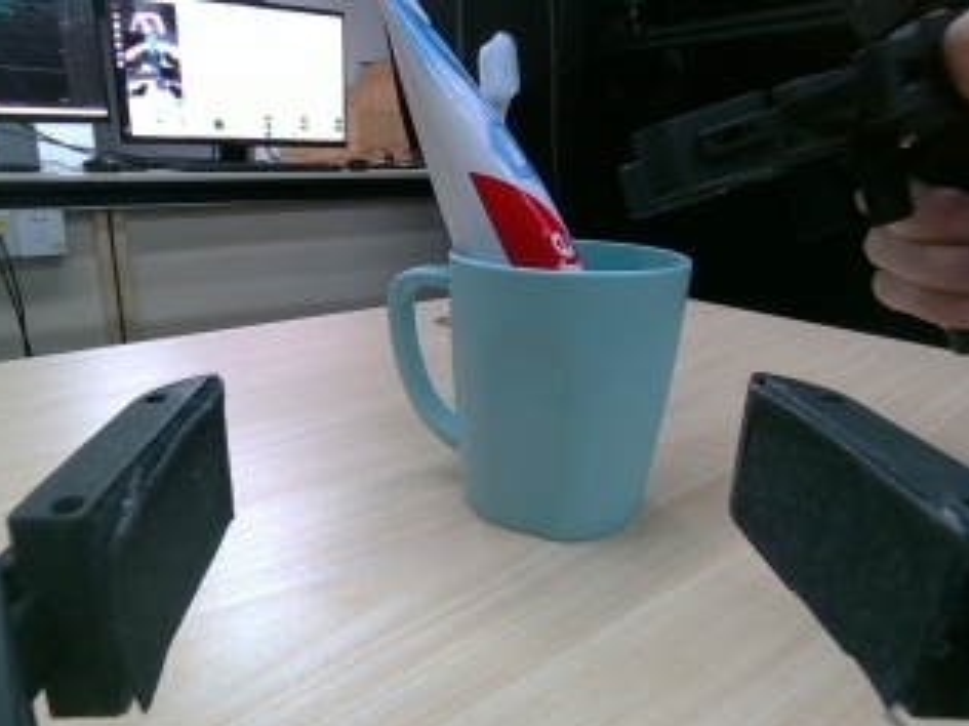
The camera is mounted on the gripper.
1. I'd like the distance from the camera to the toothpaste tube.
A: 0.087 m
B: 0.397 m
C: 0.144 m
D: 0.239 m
D
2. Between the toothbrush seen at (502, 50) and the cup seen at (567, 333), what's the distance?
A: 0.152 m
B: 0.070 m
A
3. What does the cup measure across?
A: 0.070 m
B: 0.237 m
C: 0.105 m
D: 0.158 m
C
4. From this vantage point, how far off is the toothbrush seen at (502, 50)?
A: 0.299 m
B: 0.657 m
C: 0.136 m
A
